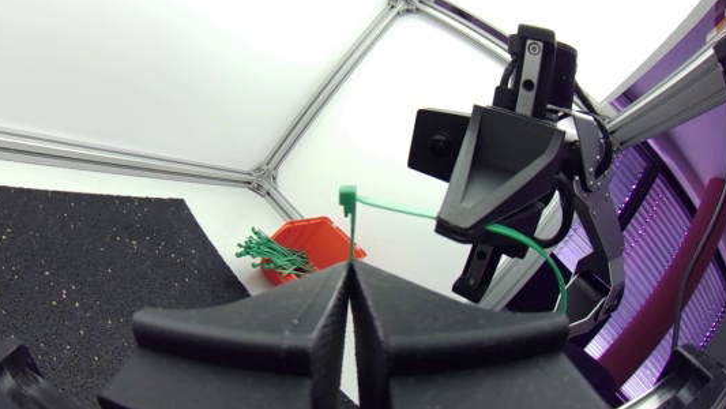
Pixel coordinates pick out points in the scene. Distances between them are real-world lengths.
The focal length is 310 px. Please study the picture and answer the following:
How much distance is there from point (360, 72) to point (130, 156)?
0.660m

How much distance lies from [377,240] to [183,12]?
0.714 m

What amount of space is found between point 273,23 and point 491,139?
63.5cm

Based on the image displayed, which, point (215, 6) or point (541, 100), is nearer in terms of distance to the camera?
point (541, 100)

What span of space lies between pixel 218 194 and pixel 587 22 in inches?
36.85

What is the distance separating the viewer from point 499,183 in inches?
4.62

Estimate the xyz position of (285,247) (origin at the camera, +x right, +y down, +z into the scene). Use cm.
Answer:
(-16.7, 9.4, 65.0)

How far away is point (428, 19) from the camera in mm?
784

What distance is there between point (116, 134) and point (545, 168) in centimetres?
67.3

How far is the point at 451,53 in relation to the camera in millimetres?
766

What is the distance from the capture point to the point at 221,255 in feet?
1.787

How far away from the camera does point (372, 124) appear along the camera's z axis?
84.4 centimetres

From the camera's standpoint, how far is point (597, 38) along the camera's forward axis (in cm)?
42.0

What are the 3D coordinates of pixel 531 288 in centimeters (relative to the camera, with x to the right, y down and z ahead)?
(100.4, 50.8, 159.9)

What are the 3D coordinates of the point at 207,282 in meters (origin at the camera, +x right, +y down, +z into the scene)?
(-0.252, 0.132, 0.450)

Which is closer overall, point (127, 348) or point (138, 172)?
point (127, 348)

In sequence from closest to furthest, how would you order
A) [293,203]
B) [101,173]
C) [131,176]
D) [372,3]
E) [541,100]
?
[541,100]
[101,173]
[131,176]
[372,3]
[293,203]

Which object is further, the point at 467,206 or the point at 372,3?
the point at 372,3

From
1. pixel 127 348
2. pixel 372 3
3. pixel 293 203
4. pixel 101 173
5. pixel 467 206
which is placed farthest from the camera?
pixel 293 203

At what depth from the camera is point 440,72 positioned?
0.779 metres

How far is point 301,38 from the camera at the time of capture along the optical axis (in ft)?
2.238

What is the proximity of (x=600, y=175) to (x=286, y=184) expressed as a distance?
2.772 feet

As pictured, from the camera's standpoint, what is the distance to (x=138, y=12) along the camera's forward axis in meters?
0.333
